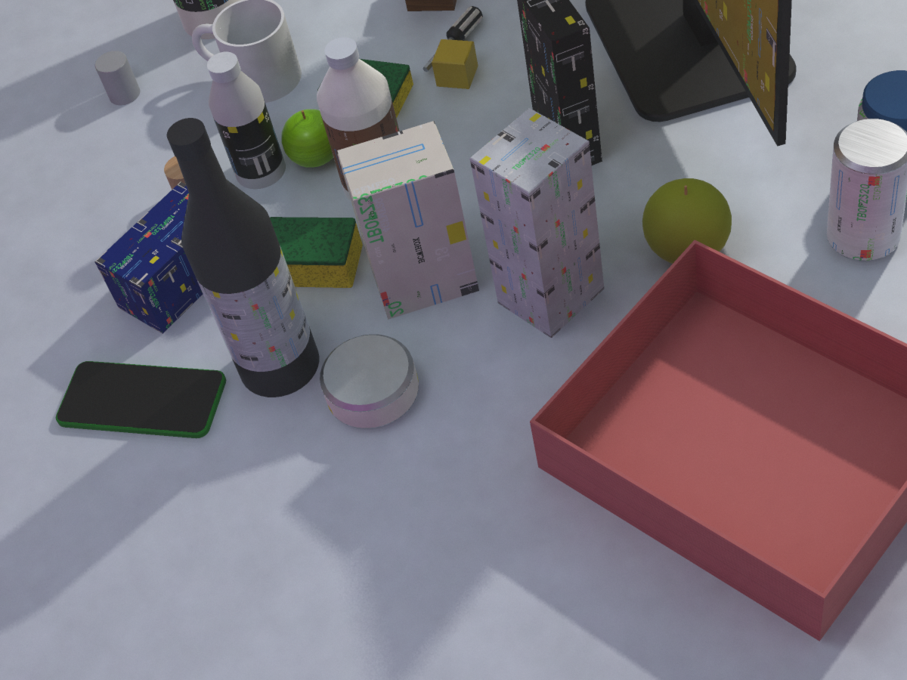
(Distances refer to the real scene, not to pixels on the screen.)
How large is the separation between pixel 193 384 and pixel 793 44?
0.71 m

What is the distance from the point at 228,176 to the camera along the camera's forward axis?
1.52 metres

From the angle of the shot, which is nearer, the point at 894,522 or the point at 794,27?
the point at 894,522

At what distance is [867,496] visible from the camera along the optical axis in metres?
1.18

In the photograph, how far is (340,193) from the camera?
1.48 metres

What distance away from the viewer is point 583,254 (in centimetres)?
129.5

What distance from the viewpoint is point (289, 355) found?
130.0 cm

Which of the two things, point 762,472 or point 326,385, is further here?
point 326,385

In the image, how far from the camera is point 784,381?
4.139 feet

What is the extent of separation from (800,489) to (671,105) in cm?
46.1

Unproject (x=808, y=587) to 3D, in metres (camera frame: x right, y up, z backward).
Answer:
(0.259, -0.181, -1.068)

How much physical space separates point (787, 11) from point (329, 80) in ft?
1.39

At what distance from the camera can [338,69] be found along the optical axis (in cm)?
135.1

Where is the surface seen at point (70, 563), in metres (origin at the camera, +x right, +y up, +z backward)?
(-0.330, -0.192, -1.259)

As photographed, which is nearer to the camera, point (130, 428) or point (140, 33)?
point (130, 428)

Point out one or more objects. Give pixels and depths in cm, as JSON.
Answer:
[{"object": "cylinder", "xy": [117, 78], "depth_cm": 158.7}, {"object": "mug", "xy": [259, 57], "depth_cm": 153.6}]

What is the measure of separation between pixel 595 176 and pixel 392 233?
0.26 m

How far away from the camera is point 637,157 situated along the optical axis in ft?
4.77
